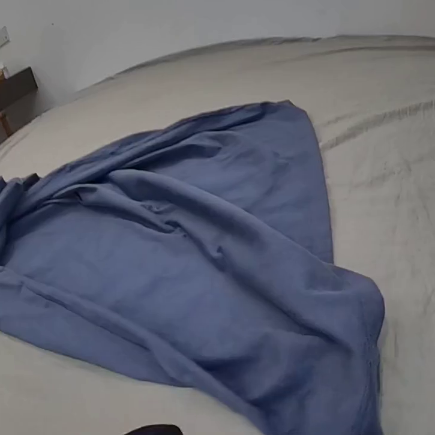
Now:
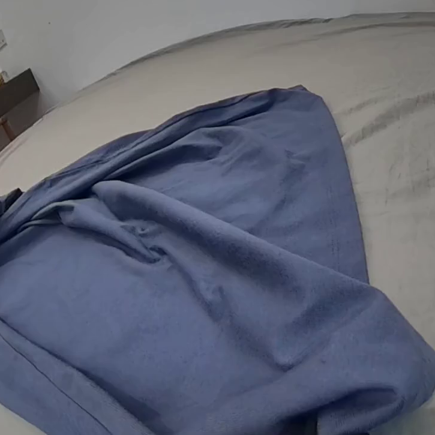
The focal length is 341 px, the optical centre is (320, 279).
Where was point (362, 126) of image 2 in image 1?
[336, 135]
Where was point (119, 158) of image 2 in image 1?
[132, 152]
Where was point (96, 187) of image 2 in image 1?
[113, 174]
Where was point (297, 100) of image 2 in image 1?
[284, 112]
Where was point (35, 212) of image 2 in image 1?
[55, 192]
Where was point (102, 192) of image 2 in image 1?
[120, 178]
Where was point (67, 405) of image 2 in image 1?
[96, 328]
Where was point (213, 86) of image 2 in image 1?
[211, 96]
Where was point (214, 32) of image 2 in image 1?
[210, 44]
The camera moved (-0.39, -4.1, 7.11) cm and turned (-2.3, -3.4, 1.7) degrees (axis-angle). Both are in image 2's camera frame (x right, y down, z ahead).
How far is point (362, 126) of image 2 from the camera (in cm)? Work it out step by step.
Match in image 1: (336, 135)
Lens distortion: too large to triangulate
Depth by eye ≈ 31.8 cm
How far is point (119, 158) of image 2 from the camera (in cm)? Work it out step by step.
Match in image 1: (132, 152)
Lens distortion: too large to triangulate
Depth by eye ≈ 31.9 cm
